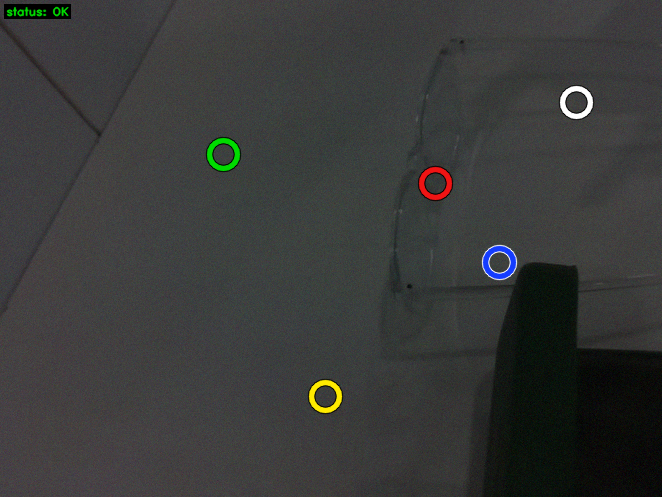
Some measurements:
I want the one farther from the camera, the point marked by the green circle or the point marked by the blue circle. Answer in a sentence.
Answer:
Between the point marked by the green circle and the point marked by the blue circle, the one lying at greater depth is the point marked by the green circle.
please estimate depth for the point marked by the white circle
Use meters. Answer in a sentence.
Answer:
The photo places the point marked by the white circle at a depth of 0.333 metres.
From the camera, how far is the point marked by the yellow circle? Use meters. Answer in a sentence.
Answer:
The point marked by the yellow circle lies at roughly 0.288 metres from the camera.
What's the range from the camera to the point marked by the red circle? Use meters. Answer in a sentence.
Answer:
The distance between the lens and the point marked by the red circle is 0.335 metres.
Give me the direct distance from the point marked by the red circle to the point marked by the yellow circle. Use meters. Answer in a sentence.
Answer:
As the crow flies, the point marked by the red circle to the point marked by the yellow circle is 0.123 metres.
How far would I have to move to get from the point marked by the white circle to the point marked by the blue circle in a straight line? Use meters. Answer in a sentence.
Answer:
Between the point marked by the white circle and the point marked by the blue circle, the distance is 0.101 metres.
